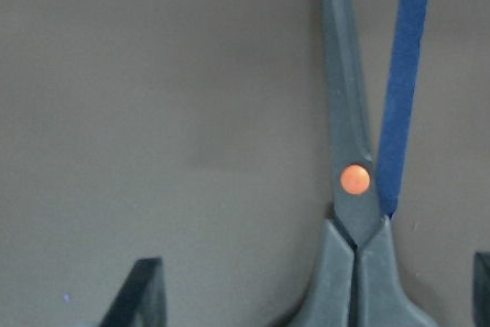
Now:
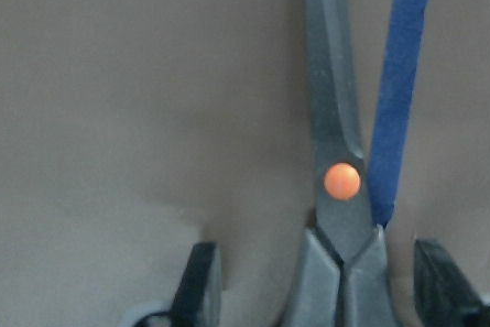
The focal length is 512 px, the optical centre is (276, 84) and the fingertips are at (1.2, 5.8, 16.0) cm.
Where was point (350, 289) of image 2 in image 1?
[363, 267]
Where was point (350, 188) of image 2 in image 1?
[361, 185]
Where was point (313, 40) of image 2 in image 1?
[330, 65]
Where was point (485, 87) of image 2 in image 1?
[472, 102]
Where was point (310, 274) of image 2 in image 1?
[329, 256]
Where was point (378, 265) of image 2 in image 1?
[385, 248]
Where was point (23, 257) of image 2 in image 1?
[94, 244]
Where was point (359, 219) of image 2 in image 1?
[369, 210]
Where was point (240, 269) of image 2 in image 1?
[272, 253]
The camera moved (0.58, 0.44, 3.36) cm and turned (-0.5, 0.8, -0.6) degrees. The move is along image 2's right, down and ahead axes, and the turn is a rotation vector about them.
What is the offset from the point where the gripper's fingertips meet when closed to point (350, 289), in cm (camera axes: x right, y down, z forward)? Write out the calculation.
Same point in image 1: (363, 267)
Lens distortion: small
With the camera's turn undone = (363, 267) rotated by (0.5, -0.8, 0.6) degrees = (354, 262)
Parallax in y = 262 - 289 = -27 px
Pixels from centre = 262 - 84 = 178 px
Depth = (focal length · move down - pixels from centre · move ahead) / parallax = (512 · 0.44 - 178 · 3.36) / (-27) = (225.28 - 598.08) / (-27) = -372.8 / (-27) = 13.8 cm
Right of the camera = (x - centre x) · depth / focal length = (350 - 276) · 13.8 / 512 = 2.0 cm
Down from the camera = (y - centre y) · depth / focal length = (289 - 84) · 13.8 / 512 = 5.5 cm
From the fingertips = (right, down, depth) - fingertips = (2.0, 5.5, 13.8) - (1.2, 5.8, 16.0) = (0.8, -0.3, -2.2) cm
Between the fingers? yes
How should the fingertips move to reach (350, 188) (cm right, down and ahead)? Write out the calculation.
Same point in image 1: (361, 185)
Lens distortion: small
With the camera's turn undone = (361, 185) rotated by (0.5, -0.8, 0.6) degrees = (353, 181)
Parallax in y = 181 - 188 = -7 px, too small to triangulate
Depth ≈ 14.3 cm
Right of the camera = (x - centre x) · depth / focal length = (350 - 276) · 14.3 / 512 = 2.1 cm
Down from the camera = (y - centre y) · depth / focal length = (188 - 84) · 14.3 / 512 = 2.9 cm
From the fingertips = (right, down, depth) - fingertips = (2.1, 2.9, 14.3) - (1.2, 5.8, 16.0) = (0.9, -2.9, -1.7) cm
Between the fingers? no
